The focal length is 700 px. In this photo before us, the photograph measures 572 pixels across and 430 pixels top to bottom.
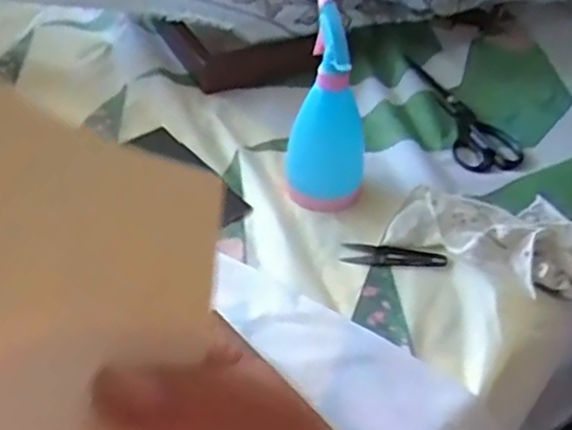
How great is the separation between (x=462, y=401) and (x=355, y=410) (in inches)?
3.62

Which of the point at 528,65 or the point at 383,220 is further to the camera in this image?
the point at 528,65

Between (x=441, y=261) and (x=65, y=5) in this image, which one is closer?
(x=441, y=261)

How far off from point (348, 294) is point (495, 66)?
0.47m

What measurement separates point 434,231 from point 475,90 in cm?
35.2

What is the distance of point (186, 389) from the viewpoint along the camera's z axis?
0.24 metres

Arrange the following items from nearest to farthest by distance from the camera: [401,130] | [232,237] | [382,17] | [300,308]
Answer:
[300,308] < [232,237] < [401,130] < [382,17]

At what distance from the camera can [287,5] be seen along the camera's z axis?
2.879 feet

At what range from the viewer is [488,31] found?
101.3 cm

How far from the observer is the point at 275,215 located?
2.331 feet

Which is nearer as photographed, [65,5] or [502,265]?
[502,265]

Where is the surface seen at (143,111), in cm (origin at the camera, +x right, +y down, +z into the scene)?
(-16.6, -11.9, 80.8)

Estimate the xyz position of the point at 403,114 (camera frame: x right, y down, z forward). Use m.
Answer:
(0.142, -0.121, 0.837)

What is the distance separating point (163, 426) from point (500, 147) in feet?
2.17

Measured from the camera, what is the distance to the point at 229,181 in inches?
29.78

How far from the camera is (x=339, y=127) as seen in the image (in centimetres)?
68.2

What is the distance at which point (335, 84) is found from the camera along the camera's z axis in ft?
2.13

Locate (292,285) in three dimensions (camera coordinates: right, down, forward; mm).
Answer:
(6, 65, 643)

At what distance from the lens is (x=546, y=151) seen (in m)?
0.81

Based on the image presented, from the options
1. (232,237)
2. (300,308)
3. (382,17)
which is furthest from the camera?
(382,17)

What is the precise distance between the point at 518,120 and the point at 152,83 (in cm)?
45.8

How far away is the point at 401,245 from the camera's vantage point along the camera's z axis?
690mm

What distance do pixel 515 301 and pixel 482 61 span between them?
1.432 ft
